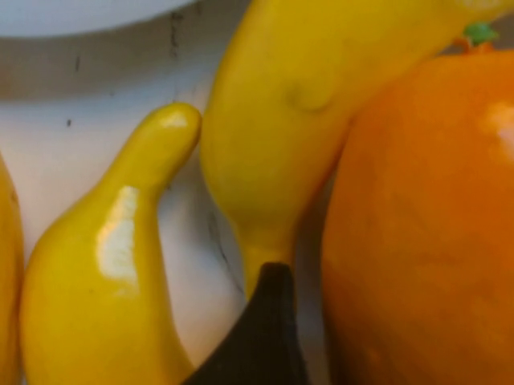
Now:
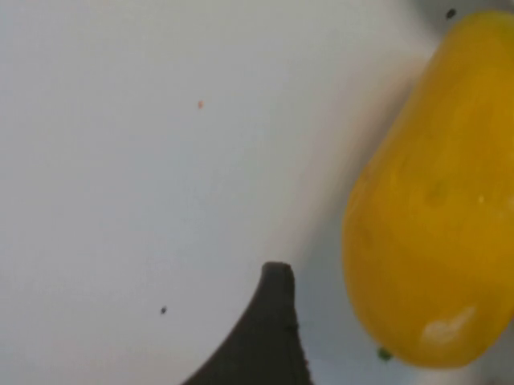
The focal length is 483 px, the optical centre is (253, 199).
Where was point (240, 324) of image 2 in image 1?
on the gripper
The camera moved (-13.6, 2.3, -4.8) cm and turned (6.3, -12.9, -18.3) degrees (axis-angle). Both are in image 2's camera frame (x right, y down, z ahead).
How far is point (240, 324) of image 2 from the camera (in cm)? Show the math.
In image 1: it moves with the camera, so can't triangulate
Depth ≈ 8.2 cm
